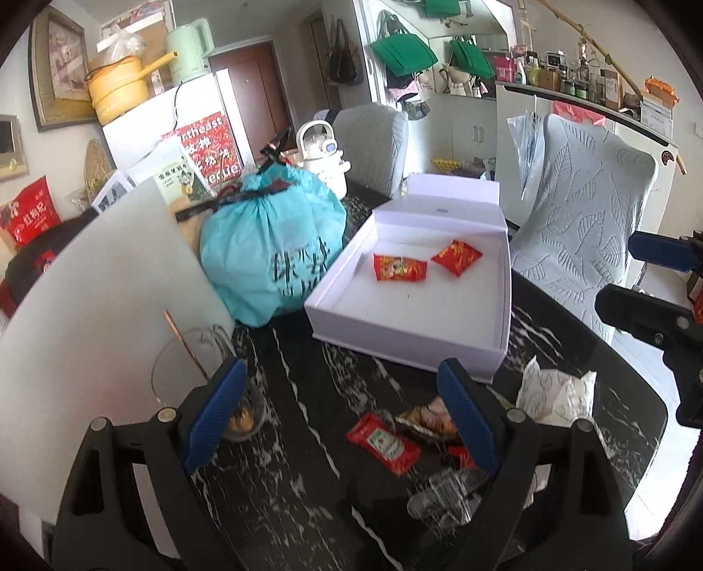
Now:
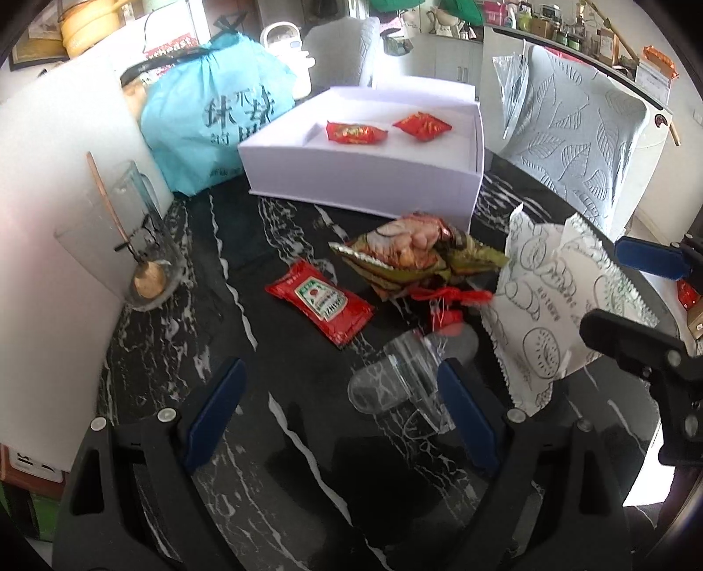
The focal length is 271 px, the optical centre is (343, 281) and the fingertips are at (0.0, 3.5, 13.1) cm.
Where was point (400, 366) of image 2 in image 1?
[439, 490]
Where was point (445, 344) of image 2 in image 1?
[467, 474]
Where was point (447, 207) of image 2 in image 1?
[477, 367]
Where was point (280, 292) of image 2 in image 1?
[355, 439]
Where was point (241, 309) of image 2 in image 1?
[324, 448]
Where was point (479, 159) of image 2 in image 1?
[505, 322]
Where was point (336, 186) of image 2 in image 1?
[391, 348]
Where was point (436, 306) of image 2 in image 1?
[464, 455]
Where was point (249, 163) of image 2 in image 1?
[313, 317]
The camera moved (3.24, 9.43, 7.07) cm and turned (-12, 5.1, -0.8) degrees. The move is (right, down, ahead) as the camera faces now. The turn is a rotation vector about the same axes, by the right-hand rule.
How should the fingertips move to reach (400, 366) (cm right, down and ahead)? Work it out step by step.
Match in image 1: (439, 490)
Lens distortion: too large to triangulate
Depth by eye ~ 13.4 cm
Right of the camera ~ 3.0 cm
Down from the camera ~ 4.4 cm
From the fingertips = (right, down, depth) - fingertips = (3.0, 4.4, 13.4) - (0.0, 3.5, 13.1) = (3.0, 0.9, 0.3) cm
Between the fingers? maybe
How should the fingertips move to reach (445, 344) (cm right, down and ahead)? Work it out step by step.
Match in image 1: (467, 474)
Lens distortion: too large to triangulate
Depth by eye ~ 14.0 cm
Right of the camera ~ 5.7 cm
Down from the camera ~ 3.5 cm
From the fingertips = (right, down, depth) - fingertips = (5.7, 3.5, 14.0) - (0.0, 3.5, 13.1) = (5.7, 0.0, 0.9) cm
Between the fingers? no
